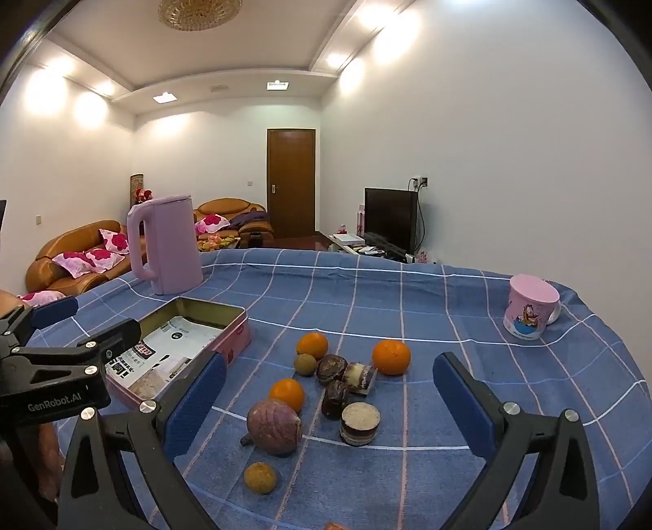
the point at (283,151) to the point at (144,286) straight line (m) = 4.21
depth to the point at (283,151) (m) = 3.99
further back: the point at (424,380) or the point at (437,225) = point at (437,225)
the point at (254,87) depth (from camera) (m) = 3.07
